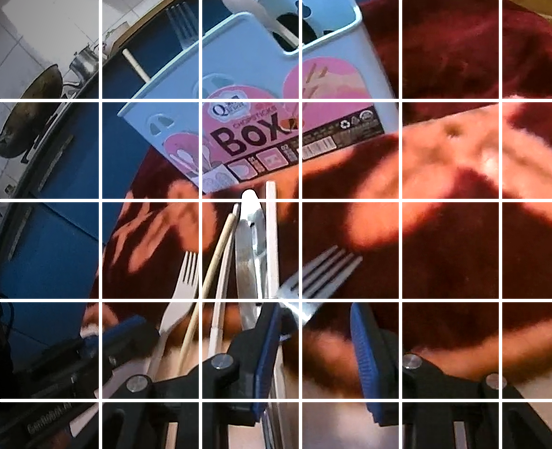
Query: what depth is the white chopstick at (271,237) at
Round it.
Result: 17 cm.
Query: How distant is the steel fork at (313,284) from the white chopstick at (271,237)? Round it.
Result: 5 cm.
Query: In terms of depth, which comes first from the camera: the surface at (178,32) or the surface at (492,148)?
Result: The surface at (492,148).
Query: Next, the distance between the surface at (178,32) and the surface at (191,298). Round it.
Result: 20 cm.
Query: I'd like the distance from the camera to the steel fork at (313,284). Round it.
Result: 13 cm.
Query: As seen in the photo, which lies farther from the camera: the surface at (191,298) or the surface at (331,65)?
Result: The surface at (191,298).
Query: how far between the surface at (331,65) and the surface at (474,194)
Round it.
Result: 10 cm.
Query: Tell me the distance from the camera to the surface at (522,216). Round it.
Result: 9 cm.
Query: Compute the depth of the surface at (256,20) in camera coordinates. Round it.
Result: 13 cm.
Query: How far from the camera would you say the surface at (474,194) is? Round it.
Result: 11 cm.
